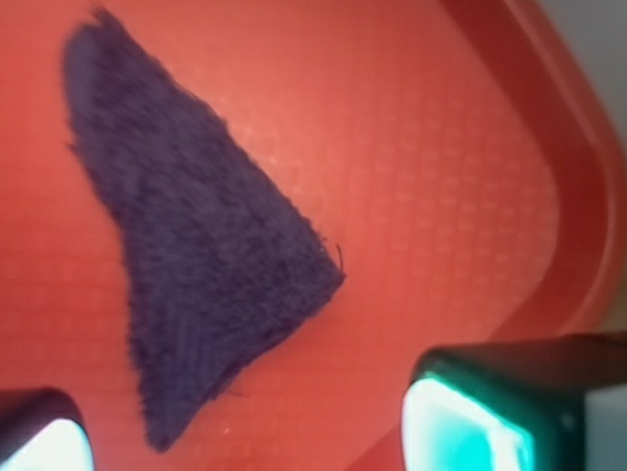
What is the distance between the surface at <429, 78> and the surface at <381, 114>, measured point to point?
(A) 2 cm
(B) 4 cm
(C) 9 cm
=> A
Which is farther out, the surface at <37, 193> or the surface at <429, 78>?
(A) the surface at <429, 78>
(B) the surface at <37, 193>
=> A
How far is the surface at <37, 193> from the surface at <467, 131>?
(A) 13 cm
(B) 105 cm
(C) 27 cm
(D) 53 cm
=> A
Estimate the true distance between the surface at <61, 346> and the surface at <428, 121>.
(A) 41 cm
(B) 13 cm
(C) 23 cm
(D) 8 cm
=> B
